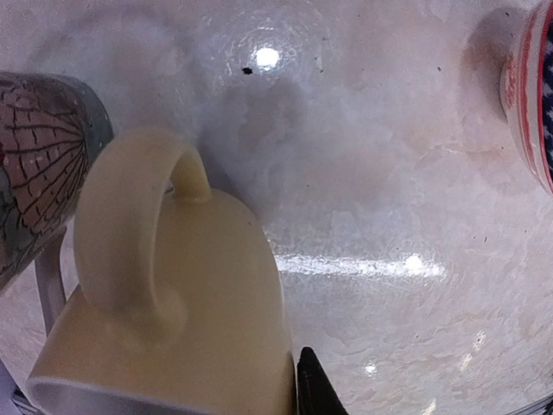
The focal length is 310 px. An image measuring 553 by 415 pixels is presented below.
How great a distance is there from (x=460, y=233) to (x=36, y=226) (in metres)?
0.213

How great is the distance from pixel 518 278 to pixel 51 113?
0.308 metres

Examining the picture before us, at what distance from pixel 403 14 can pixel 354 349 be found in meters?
0.213

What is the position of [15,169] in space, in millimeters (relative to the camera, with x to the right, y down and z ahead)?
(-75, -11, 65)

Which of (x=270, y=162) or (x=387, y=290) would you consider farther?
(x=387, y=290)

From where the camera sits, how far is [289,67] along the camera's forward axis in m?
0.130

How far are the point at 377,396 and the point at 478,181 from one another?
202 mm

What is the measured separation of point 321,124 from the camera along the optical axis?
0.463ft

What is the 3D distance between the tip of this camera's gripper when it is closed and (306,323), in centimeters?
9.8

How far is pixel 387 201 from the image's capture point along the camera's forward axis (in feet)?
0.516

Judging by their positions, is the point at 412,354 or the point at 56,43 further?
the point at 412,354

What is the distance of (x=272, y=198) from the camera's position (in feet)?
0.505

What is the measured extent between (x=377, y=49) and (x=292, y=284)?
0.135 metres

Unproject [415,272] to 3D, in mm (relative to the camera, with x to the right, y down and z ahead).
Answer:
(87, 41, 177)

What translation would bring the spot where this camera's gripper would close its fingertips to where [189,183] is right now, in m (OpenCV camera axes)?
(-0.032, -0.059, 0.008)

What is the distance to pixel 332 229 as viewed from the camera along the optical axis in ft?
0.532

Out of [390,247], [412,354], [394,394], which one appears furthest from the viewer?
[394,394]

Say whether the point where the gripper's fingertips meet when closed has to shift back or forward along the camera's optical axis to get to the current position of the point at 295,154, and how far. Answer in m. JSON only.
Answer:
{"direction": "forward", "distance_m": 0.052}

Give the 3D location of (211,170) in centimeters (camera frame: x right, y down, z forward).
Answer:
(-3.3, -1.8, 14.7)

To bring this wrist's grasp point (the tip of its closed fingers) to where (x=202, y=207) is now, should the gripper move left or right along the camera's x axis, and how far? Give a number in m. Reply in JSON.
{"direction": "left", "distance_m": 0.028}

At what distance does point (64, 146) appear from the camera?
0.304 ft

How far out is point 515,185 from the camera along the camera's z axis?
15.7 cm

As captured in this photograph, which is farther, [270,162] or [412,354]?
[412,354]

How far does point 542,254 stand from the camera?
18.2cm

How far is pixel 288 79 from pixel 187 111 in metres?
0.050

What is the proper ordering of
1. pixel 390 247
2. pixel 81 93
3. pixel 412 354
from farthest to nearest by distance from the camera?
1. pixel 412 354
2. pixel 390 247
3. pixel 81 93

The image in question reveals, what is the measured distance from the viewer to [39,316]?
184 millimetres
